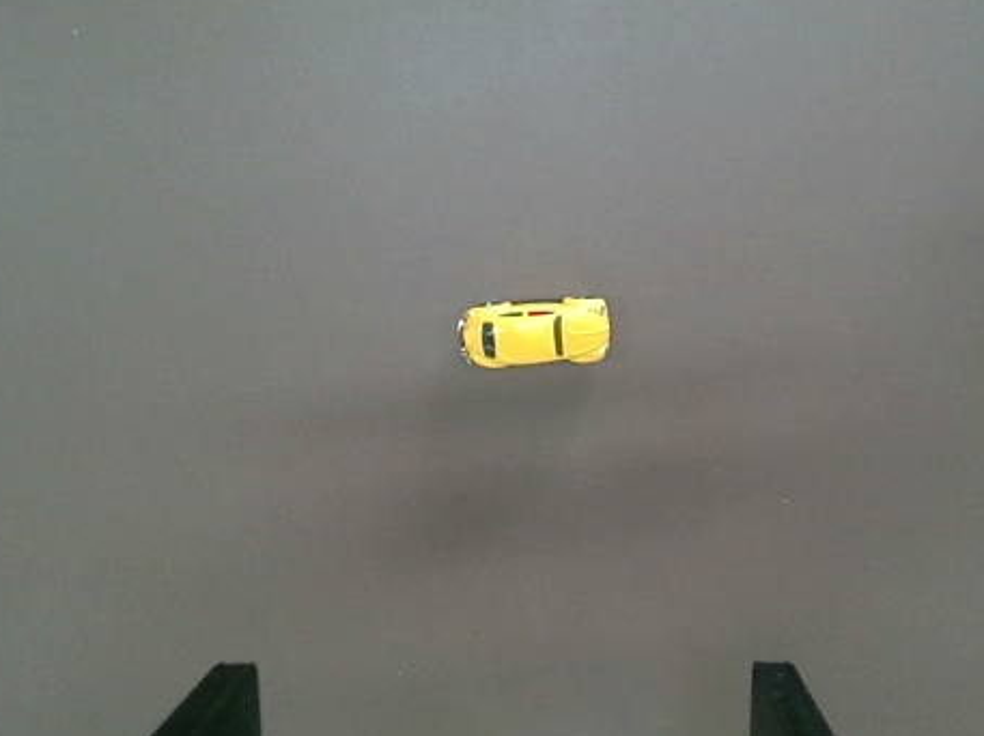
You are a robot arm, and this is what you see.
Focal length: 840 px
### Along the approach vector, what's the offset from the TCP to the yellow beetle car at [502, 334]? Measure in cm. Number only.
43.1

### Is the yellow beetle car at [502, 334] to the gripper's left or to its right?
left

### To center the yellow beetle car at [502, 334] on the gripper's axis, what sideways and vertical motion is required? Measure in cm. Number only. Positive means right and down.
[-3.1, -4.3]

